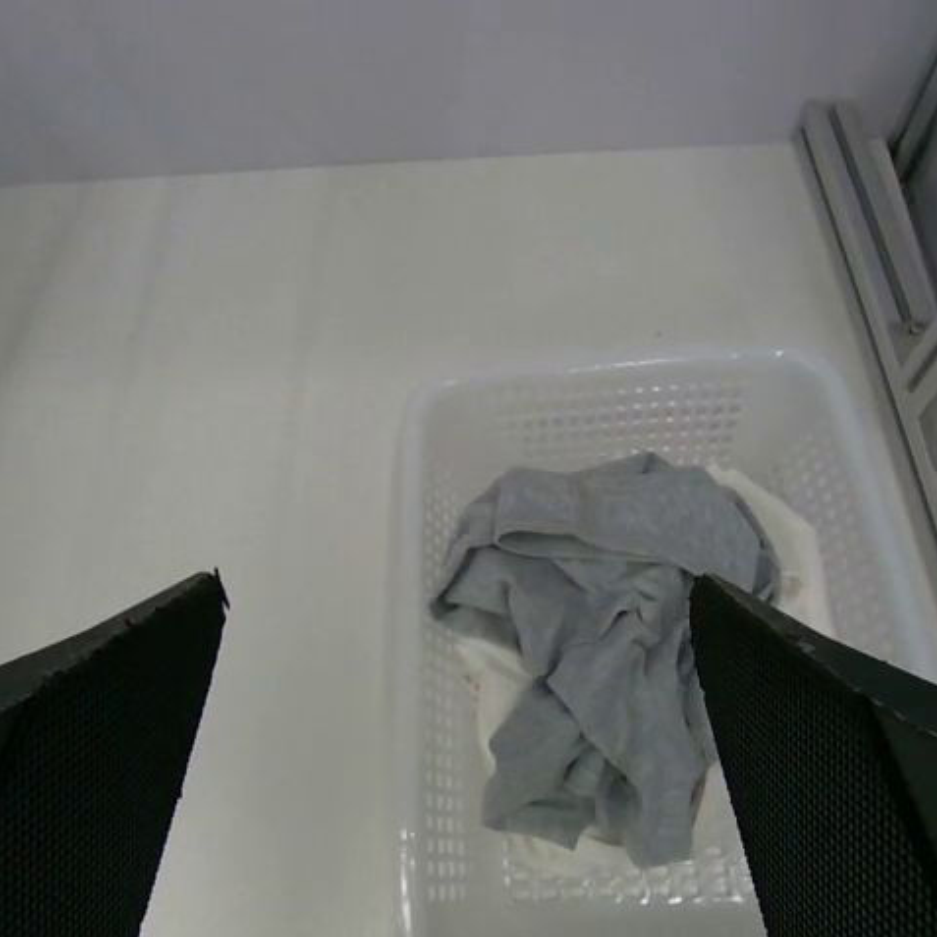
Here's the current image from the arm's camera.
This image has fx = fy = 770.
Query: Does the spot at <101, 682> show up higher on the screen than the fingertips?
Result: No.
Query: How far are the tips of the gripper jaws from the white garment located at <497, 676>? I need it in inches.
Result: My estimate: 10.3 in.
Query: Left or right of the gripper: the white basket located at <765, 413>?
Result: Right, judging by the image.
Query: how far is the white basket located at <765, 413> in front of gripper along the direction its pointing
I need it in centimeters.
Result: 26.7 cm.
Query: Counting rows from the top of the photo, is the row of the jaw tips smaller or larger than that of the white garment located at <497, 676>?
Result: The row number is smaller for the jaw tips.
